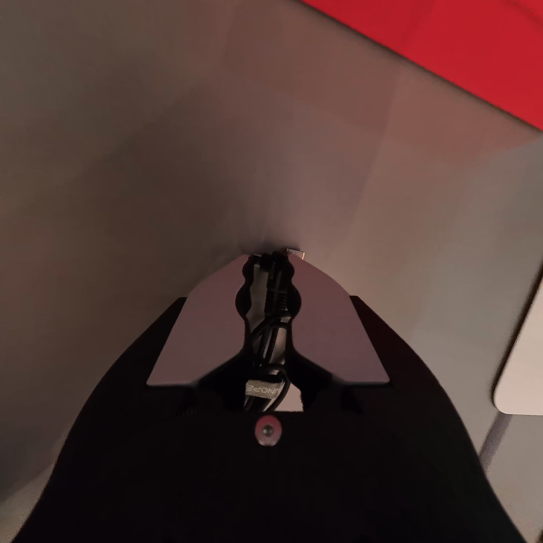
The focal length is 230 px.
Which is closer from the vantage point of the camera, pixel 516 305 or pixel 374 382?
pixel 374 382

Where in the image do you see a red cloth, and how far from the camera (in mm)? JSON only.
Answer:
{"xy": [440, 44], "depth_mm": 123}

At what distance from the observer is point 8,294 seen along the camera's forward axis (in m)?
0.123

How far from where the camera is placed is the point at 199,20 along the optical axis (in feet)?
0.381

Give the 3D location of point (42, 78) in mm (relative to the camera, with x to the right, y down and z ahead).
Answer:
(-109, -92, 108)

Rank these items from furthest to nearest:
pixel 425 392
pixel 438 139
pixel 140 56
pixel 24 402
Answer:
pixel 438 139 → pixel 24 402 → pixel 140 56 → pixel 425 392

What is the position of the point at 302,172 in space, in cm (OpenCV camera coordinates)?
(1.9, -6.3, 14.3)

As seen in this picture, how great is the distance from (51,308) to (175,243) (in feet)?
0.253

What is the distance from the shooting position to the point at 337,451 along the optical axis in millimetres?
47

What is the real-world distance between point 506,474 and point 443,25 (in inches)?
16.67

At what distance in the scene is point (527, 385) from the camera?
22.8 cm

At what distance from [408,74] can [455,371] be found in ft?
0.789

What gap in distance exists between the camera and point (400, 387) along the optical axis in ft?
0.205

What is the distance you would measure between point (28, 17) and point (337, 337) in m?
0.192

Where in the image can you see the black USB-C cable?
(275,290)

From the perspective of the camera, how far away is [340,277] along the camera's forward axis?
0.164 meters

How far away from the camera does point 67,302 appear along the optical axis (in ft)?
0.427

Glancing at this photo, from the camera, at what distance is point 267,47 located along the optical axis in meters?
0.125

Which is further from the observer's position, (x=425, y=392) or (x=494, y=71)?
(x=494, y=71)
